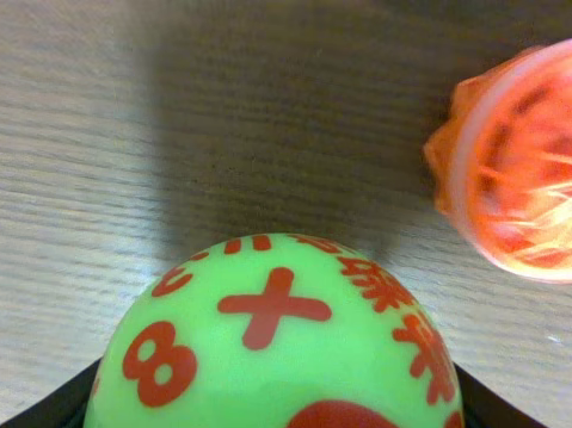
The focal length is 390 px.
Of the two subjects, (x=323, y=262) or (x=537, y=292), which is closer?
(x=323, y=262)

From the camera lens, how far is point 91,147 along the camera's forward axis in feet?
0.338

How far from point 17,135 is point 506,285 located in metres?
0.145

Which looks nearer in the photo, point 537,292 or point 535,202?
point 535,202

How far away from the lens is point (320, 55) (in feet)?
0.315

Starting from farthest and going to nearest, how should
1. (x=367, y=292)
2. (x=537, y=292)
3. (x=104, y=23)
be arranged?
(x=537, y=292), (x=104, y=23), (x=367, y=292)

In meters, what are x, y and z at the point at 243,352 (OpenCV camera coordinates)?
(-0.006, 0.020, 0.056)

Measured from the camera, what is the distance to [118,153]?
10.4 cm

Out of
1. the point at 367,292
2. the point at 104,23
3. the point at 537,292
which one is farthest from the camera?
the point at 537,292

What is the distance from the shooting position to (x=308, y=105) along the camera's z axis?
10.0 centimetres

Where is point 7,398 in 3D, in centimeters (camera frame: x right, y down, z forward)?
(-9.9, 6.6, 13.2)

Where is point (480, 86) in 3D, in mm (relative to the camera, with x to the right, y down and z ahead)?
(43, -28, 86)

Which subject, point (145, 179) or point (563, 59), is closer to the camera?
point (563, 59)

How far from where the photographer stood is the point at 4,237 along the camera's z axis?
11.2cm

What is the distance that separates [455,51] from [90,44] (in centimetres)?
9.1

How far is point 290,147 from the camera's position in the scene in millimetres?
103

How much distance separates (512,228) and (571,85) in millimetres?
30

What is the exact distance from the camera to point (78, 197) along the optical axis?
0.354ft

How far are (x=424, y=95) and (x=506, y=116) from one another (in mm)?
25

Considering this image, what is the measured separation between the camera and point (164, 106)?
0.328 ft

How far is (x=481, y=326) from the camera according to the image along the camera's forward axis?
0.121 m

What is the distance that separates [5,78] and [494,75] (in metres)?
0.119
